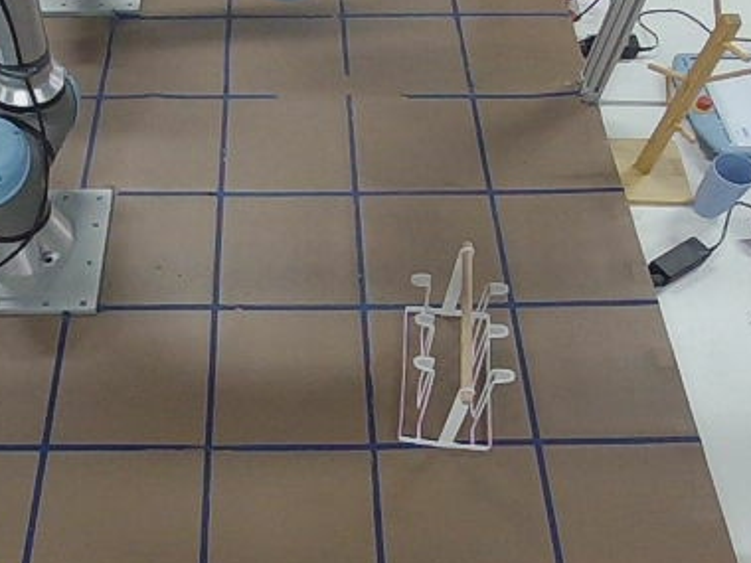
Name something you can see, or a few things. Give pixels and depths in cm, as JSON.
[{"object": "white wire cup rack", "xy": [443, 384], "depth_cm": 110.5}, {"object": "wooden mug tree stand", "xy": [659, 164], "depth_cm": 139.5}, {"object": "black power adapter", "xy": [692, 251], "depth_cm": 130.1}]
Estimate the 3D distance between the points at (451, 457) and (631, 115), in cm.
90.6
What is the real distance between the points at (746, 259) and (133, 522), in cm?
115.1
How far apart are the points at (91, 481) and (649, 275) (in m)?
0.948
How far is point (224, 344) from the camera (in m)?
1.149
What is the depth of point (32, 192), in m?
1.074
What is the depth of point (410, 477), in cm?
103.8
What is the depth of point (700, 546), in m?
0.983
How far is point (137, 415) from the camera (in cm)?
109.0
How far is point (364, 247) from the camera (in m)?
1.243
